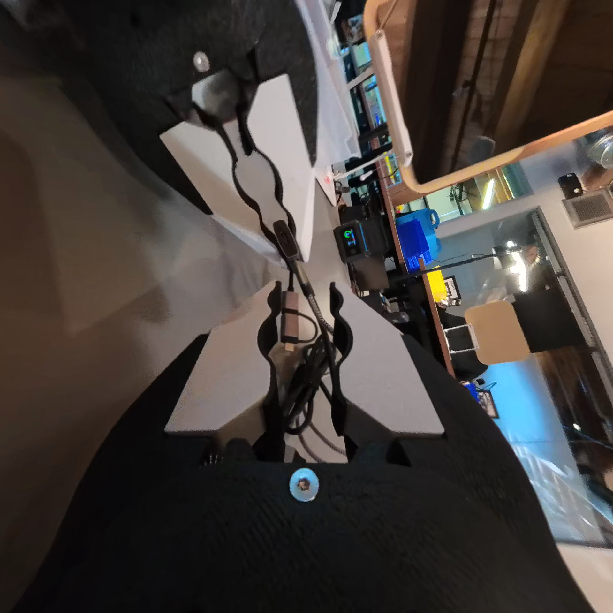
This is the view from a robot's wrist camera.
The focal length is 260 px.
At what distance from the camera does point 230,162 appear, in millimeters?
130 millimeters

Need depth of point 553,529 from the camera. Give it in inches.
107.1 inches

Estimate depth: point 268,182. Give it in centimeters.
30.5 centimeters

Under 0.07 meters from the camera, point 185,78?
no

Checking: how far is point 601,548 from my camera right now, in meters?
2.480 meters

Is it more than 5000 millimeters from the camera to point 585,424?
no

